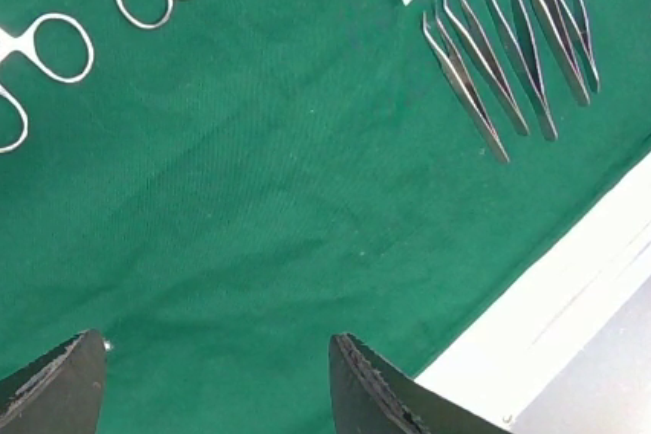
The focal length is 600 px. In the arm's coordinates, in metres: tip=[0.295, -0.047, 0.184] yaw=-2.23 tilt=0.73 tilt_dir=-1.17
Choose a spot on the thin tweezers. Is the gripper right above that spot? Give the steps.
Thin tweezers: at (457, 74)
Spot straight below the gripper: (98, 230)
Offset right in the image ≈ 0.220 m
Offset up in the image ≈ 0.080 m
Image right, in the arm's axes = (cos(yaw), sin(yaw)) = (cos(-2.23), sin(-2.23)) = (-0.612, -0.790)
Image up, in the arm's axes = (-sin(yaw), cos(yaw)) = (0.790, -0.612)
Move = offset right × image right + offset up × image up = 0.220 × (-0.612, -0.790) + 0.080 × (0.790, -0.612) = (-0.071, -0.223) m
Target = tip + move = (0.295, -0.047) + (-0.071, -0.223) = (0.224, -0.270) m
Length of the move = √((-0.071)² + (-0.223)²) = 0.234 m
Lined up (within 0.02 m)? 0.234 ≥ 0.02, so no
